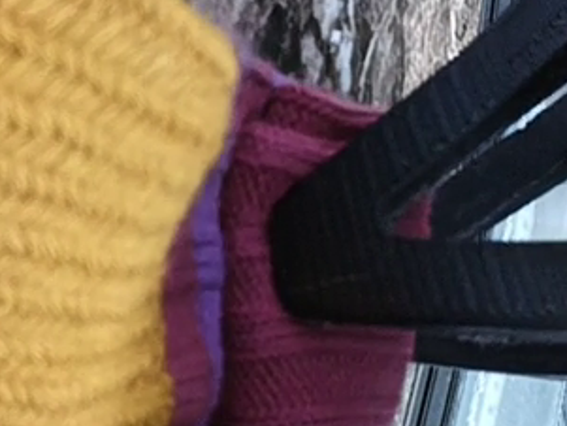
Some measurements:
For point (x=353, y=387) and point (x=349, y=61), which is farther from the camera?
Seen from the camera, of point (x=353, y=387) and point (x=349, y=61) the further one is point (x=349, y=61).
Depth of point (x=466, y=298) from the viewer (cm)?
Relative to the camera, point (x=466, y=298) sits at a depth of 7 cm.
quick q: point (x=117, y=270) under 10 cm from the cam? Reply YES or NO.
YES
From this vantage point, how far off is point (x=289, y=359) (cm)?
The distance between the lens and point (x=289, y=359) is 8 cm.
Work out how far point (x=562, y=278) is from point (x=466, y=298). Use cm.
Measured point to point, point (x=562, y=278) and point (x=466, y=298) are 1 cm apart.
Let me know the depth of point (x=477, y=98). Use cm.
The camera's distance to point (x=477, y=98) comes out to 8 cm.
